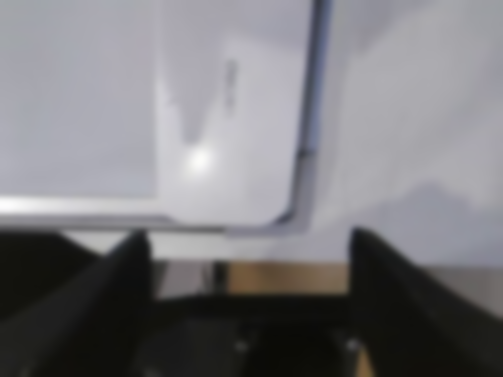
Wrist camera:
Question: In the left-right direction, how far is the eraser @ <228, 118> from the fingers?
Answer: 8 mm to the left.

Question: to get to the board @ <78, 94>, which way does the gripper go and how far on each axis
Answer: 82 mm to the left / 30 mm up / 93 mm forward.

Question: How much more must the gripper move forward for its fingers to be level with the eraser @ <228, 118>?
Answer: Around 57 mm.

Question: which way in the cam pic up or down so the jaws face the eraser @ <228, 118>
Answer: Up.

